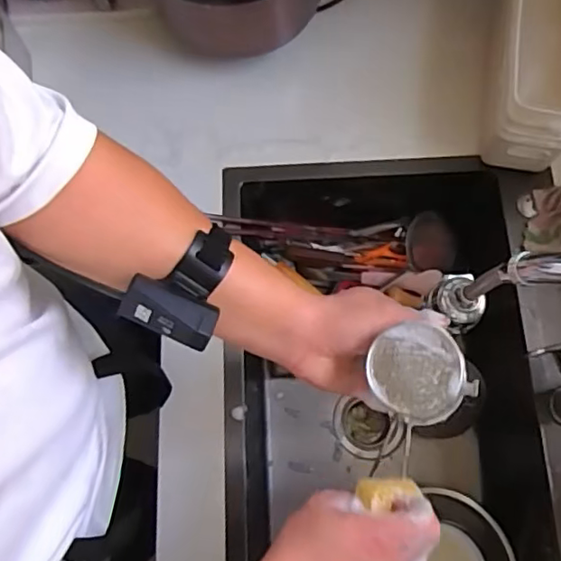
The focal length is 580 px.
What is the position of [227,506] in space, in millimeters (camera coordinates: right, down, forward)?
(-63, 267, 703)

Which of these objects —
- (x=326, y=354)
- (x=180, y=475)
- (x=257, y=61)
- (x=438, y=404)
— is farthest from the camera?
(x=257, y=61)

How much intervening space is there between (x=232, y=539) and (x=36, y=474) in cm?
34.9

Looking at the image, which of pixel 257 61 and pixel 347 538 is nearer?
pixel 347 538

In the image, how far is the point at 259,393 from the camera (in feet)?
2.98

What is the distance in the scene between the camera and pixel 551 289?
0.77 meters

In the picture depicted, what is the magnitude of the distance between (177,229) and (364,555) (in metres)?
0.29

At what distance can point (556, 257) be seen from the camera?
1.309ft

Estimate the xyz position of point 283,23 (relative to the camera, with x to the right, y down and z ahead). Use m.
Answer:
(0.004, -0.374, 0.836)

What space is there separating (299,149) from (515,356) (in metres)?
0.47

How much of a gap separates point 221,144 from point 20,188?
0.45 metres

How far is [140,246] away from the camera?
1.433 feet

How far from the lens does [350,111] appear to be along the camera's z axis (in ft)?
2.70

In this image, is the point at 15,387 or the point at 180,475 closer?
the point at 15,387

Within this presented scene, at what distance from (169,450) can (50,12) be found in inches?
26.27

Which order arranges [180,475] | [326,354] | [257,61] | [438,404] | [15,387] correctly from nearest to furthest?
[15,387] → [438,404] → [326,354] → [180,475] → [257,61]

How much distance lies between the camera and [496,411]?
0.94 meters

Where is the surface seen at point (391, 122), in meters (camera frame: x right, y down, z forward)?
(0.159, -0.226, 0.825)

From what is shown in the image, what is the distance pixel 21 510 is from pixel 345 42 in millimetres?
730

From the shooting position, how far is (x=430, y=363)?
0.46 meters

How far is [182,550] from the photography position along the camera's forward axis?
0.69 metres

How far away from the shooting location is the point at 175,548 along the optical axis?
0.69m

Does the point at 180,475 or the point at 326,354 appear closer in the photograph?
the point at 326,354
